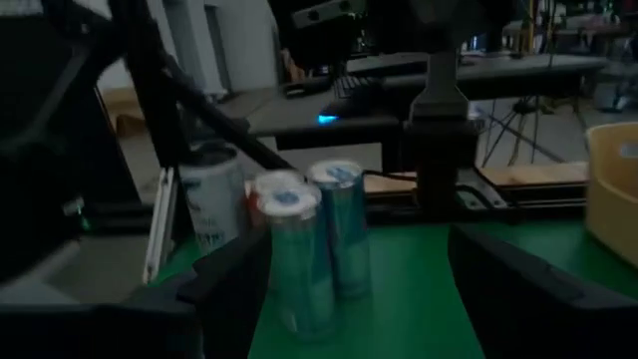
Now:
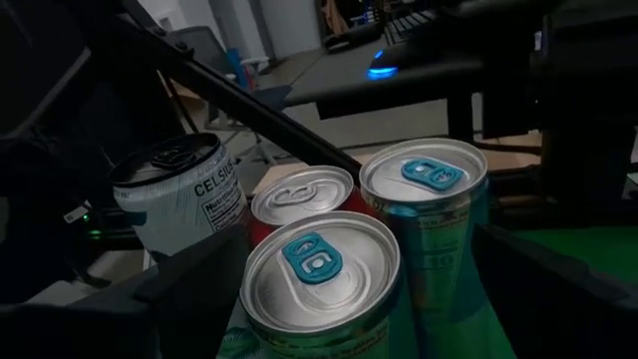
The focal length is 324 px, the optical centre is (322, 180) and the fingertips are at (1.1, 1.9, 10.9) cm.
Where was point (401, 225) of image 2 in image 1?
[324, 193]
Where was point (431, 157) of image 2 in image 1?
[340, 166]
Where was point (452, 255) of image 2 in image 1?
[346, 208]
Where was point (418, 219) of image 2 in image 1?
[332, 191]
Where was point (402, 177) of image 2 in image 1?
[326, 174]
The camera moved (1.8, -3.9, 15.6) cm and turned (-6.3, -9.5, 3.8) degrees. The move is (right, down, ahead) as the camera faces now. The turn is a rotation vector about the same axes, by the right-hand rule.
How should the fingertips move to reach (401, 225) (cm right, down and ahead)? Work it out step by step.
In image 1: (324, 193)
Lens distortion: small
Without the rotation = (324, 193) rotated by (6.3, 9.5, -3.8) degrees = (378, 155)
Shift in y = 155 - 225 = -70 px
Pixels from centre = 155 - 180 = -25 px
Depth = (focal length * move down - pixels from centre * move ahead) / shift = (324 * (-3.9) - (-25) * 15.6) / (-70) = (-1263.6 - (-390)) / (-70) = -873.6 / (-70) = 12.5 cm
Right of the camera = (x - centre x) * depth / focal length = (401 - 322) * 12.5 / 324 = 3.0 cm
Down from the camera = (y - centre y) * depth / focal length = (225 - 180) * 12.5 / 324 = 1.7 cm
From the fingertips = (right, down, depth) - fingertips = (3.0, 1.7, 12.5) - (1.1, 1.9, 10.9) = (1.9, -0.2, 1.6) cm
If I closed now, would that point be between the fingertips? maybe
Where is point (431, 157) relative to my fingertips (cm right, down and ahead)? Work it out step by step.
In image 1: (340, 166)
Lens distortion: small
Without the rotation = (340, 166) rotated by (6.3, 9.5, -3.8) degrees = (393, 126)
Shift in x = 393 - 431 = -38 px
Pixels from centre = 393 - 322 = 71 px
Depth = (focal length * move right - pixels from centre * move ahead) / shift = (324 * 1.8 - 71 * 15.6) / (-38) = (583.2 - 1107.6) / (-38) = -524.4 / (-38) = 13.8 cm
Right of the camera = (x - centre x) * depth / focal length = (431 - 322) * 13.8 / 324 = 4.6 cm
Down from the camera = (y - centre y) * depth / focal length = (157 - 180) * 13.8 / 324 = -1.0 cm
From the fingertips = (right, down, depth) - fingertips = (4.6, -1.0, 13.8) - (1.1, 1.9, 10.9) = (3.5, -2.9, 2.9) cm
If I closed now, would that point be between the fingertips? no
